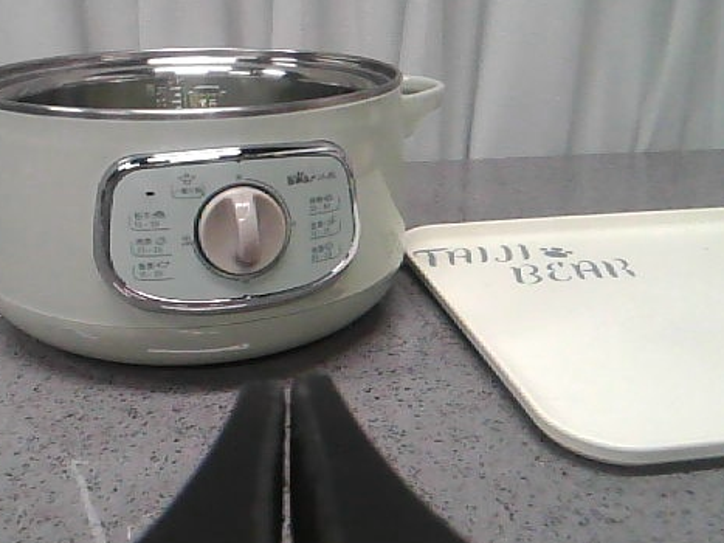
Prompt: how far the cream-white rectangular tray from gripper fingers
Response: 13.7 inches

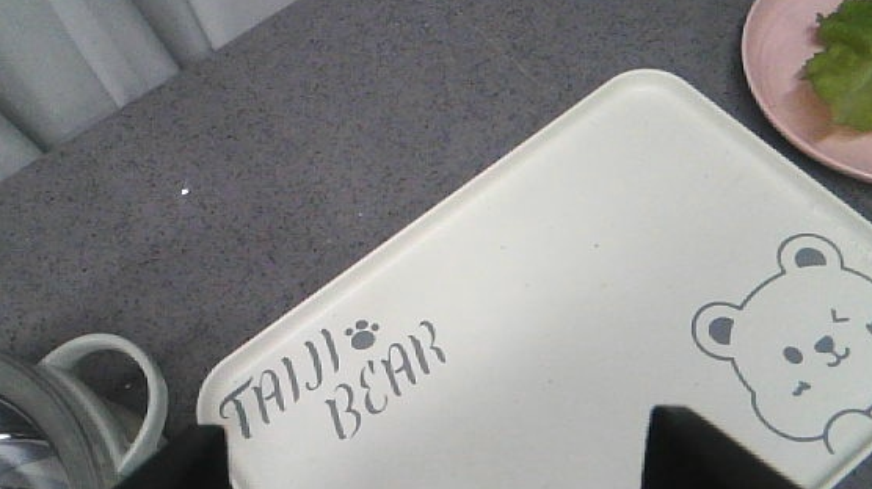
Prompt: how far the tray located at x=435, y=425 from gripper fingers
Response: 13.0 inches

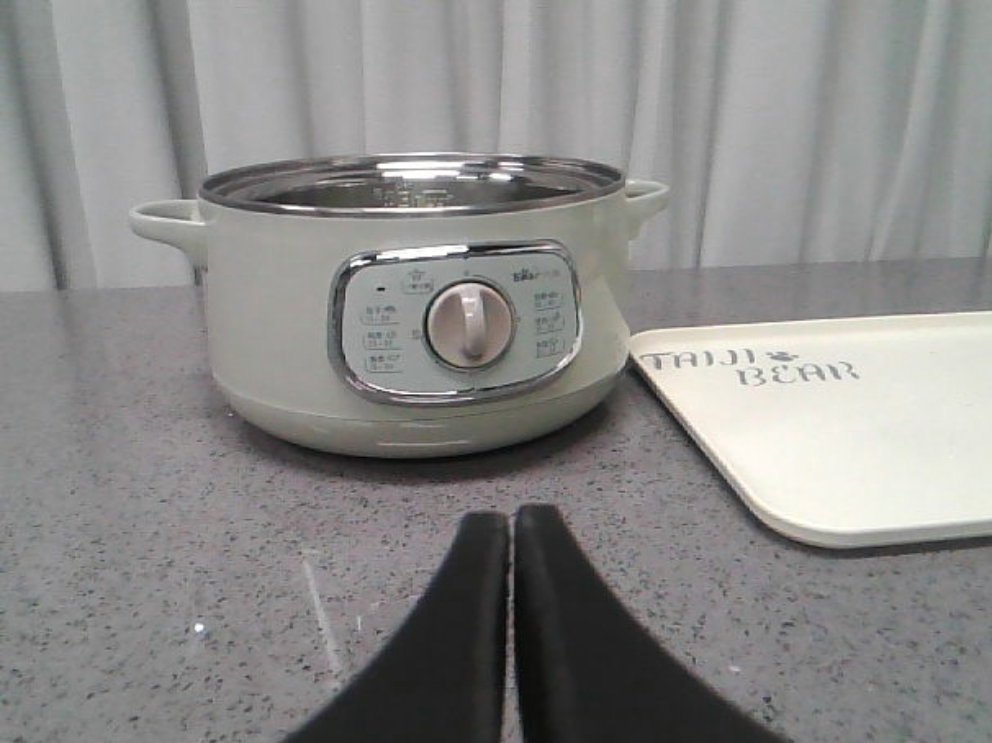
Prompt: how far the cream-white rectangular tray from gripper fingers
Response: 15.0 inches

